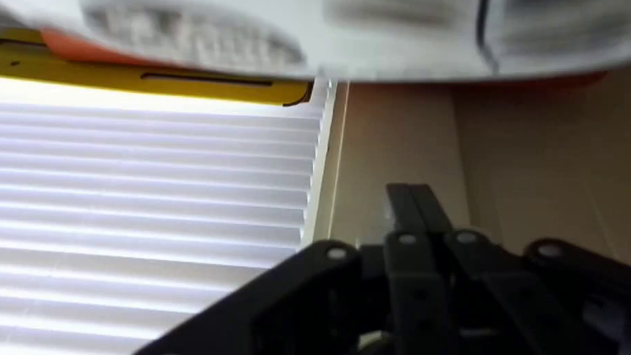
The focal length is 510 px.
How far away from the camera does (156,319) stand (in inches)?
14.56

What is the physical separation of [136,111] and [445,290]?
1.558 ft

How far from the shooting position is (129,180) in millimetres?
459

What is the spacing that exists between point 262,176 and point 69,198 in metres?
0.169

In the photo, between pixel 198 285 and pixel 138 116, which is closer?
pixel 198 285

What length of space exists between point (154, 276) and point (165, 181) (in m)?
0.096

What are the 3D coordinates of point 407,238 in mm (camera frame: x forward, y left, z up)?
(129, -23, -15)

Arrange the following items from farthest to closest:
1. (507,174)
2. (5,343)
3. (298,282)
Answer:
(507,174) → (5,343) → (298,282)

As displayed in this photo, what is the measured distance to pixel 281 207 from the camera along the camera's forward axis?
43.8cm

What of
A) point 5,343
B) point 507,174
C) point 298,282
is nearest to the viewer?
point 298,282

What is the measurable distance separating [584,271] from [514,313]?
31 mm

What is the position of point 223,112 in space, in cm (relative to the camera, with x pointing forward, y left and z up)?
(51.8, 9.5, 6.8)

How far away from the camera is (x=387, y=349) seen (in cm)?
9.2

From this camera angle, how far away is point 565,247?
122 mm

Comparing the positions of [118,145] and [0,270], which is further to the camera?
[118,145]

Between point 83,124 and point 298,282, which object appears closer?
point 298,282

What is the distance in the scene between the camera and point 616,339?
0.352 feet

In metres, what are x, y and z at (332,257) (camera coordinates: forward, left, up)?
(0.119, -0.004, -0.019)

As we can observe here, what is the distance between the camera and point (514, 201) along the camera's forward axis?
43.4cm

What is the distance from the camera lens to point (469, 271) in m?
0.112

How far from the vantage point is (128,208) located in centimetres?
43.9

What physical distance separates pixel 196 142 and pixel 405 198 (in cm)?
36.6

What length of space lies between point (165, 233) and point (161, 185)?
5.3cm
